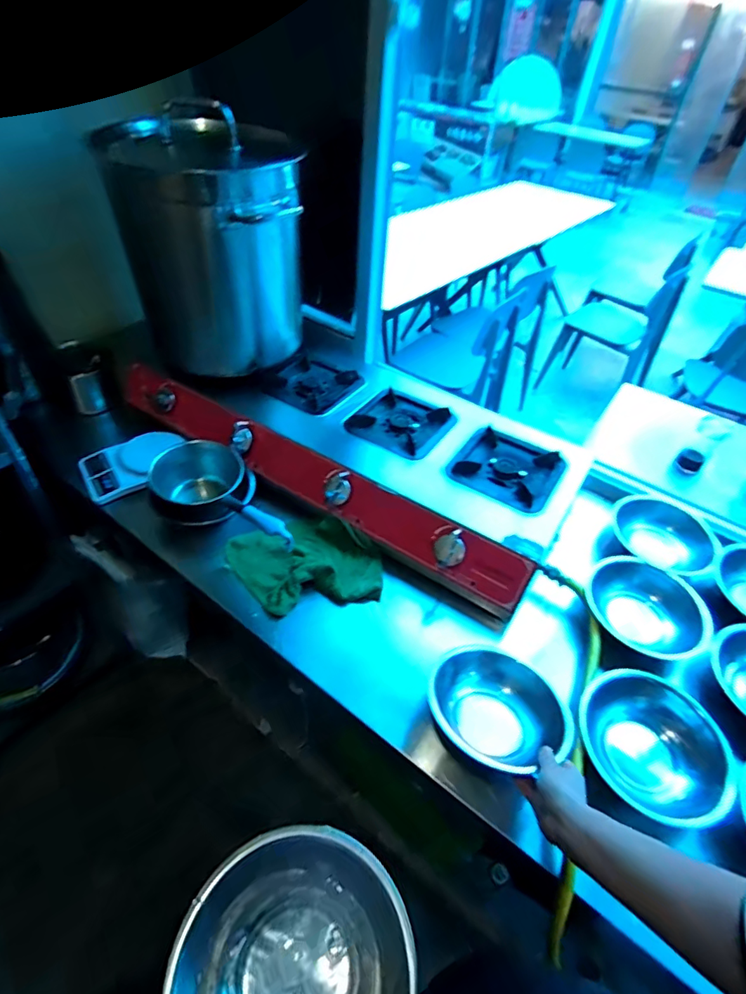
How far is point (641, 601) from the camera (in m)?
0.776
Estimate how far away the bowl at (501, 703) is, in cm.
64.3
